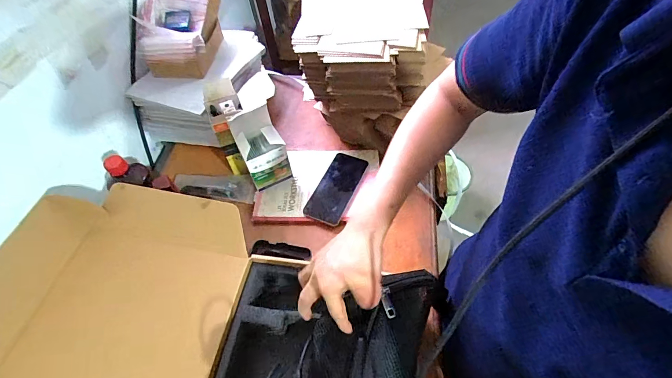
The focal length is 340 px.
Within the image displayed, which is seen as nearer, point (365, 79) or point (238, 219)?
point (238, 219)

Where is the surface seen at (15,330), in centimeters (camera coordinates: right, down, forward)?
(-43.5, 19.3, 46.8)

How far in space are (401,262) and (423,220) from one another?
99 mm

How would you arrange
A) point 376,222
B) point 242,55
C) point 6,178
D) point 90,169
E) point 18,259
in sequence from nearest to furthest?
point 376,222
point 18,259
point 6,178
point 90,169
point 242,55

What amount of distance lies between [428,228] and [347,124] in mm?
261

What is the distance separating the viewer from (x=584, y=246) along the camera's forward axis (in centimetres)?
23.5

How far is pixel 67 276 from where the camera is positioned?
0.506m

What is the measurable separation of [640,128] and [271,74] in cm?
83.8

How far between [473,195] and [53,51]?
1.659m

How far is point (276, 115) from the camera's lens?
0.845 metres

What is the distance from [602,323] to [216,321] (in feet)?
1.420

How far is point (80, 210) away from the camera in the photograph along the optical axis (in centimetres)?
50.6

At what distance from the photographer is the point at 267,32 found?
1.433 meters

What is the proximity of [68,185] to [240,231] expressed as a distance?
34.0 centimetres

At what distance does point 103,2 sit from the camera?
642 mm

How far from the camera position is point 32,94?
538mm

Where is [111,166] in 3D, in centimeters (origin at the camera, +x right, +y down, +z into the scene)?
(-35.6, -3.6, 54.6)

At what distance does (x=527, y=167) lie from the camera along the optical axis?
0.950 ft

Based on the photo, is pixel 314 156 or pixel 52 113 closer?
pixel 52 113

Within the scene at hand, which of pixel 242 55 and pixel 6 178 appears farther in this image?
pixel 242 55

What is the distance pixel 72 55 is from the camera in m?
0.592

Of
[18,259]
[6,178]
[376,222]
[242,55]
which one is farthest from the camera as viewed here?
[242,55]

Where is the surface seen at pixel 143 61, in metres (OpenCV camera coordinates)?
(-0.410, -0.271, 0.734)
